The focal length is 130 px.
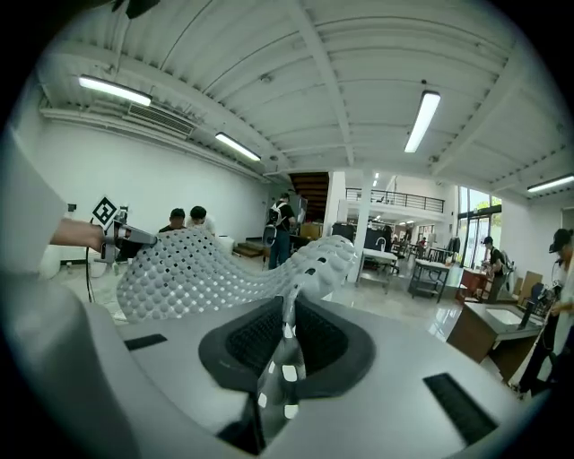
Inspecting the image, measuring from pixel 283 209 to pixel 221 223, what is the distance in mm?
2198

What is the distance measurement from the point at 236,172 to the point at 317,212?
2991mm

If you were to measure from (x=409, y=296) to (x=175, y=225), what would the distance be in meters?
4.28

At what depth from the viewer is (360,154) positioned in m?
2.57

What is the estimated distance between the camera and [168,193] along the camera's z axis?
232.3 cm

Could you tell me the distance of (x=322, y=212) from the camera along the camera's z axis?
15.319 feet

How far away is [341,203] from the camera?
176.22 inches

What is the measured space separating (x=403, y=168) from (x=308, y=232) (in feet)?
8.93

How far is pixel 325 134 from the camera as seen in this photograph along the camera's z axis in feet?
7.02

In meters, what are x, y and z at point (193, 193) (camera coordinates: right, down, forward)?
(-2.376, -0.918, 2.837)

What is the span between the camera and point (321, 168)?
315.6 cm

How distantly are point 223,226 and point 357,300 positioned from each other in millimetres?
3843

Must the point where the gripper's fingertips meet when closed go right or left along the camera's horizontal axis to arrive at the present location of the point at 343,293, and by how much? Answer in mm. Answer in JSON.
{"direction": "right", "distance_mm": 1000}

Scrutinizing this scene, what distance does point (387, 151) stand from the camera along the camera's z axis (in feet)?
7.01

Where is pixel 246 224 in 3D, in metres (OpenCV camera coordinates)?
(-1.535, -0.210, 4.571)

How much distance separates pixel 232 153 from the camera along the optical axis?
3.17m

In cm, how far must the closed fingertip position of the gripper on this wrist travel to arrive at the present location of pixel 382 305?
270.3

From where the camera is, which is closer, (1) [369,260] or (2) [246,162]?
(1) [369,260]

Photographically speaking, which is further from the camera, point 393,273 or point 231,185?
point 231,185

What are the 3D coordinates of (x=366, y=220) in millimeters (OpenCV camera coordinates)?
(1667, -212, 2736)

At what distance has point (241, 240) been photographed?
4.50 metres

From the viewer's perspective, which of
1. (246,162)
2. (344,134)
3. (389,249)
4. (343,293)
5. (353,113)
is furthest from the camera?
(246,162)

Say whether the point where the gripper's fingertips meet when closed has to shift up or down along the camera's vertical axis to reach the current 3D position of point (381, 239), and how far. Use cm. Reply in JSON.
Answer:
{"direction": "down", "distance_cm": 15.1}

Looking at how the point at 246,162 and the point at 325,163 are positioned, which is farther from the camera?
the point at 246,162

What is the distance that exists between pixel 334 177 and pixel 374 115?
2072 mm

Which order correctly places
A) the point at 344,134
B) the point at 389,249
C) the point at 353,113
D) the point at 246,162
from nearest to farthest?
1. the point at 353,113
2. the point at 344,134
3. the point at 389,249
4. the point at 246,162

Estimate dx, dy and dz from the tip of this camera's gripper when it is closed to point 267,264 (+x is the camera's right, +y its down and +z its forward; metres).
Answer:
(-0.579, 0.816, 3.316)
